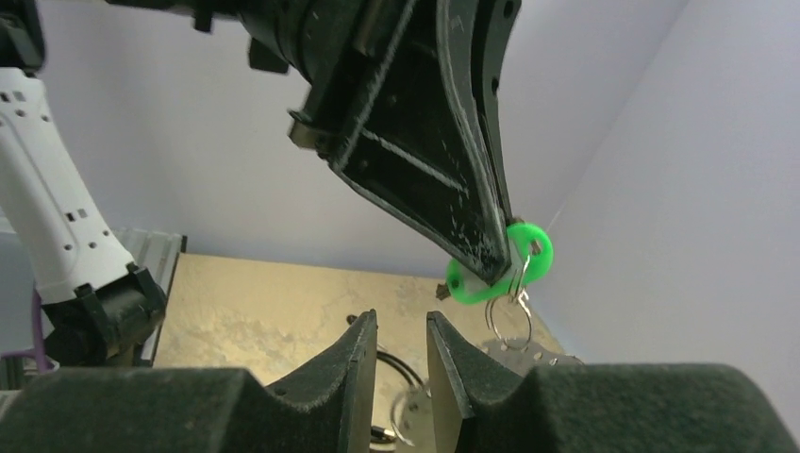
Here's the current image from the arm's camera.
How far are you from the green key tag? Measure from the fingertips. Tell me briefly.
Measured from the fingertips, the green key tag is 0.033 m away.
